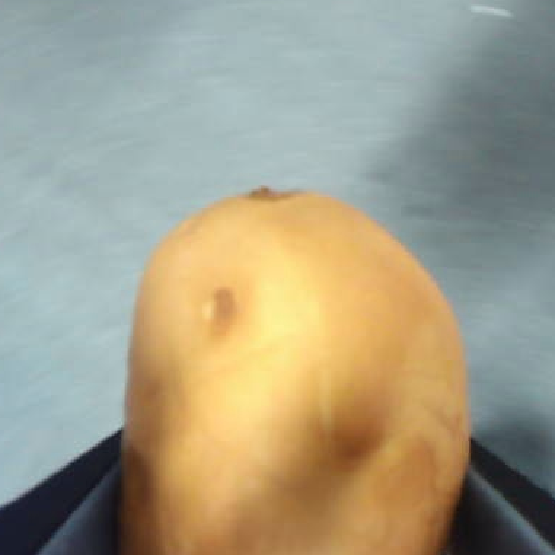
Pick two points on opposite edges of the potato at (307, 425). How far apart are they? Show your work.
Physical span ≈ 5.4 cm
Opposite edges: (126, 425), (468, 425)
Span in the image = 468 - 126 = 342 px
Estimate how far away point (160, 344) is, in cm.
9.5
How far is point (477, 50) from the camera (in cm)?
30.0
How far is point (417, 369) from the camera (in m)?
0.095
